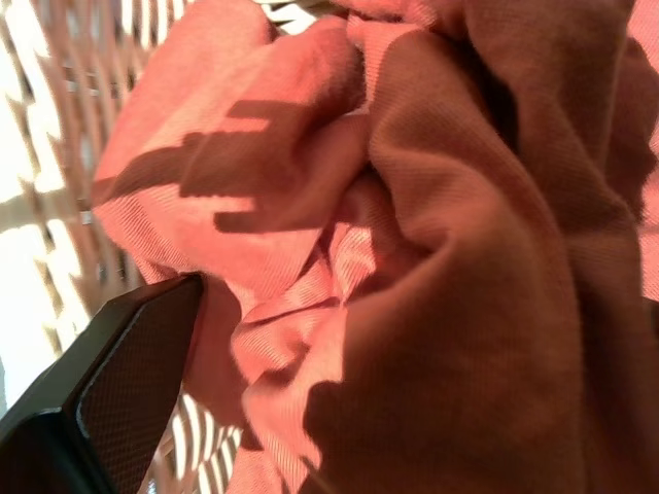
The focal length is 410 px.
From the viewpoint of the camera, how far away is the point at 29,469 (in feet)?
0.232

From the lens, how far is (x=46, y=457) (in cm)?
7.2
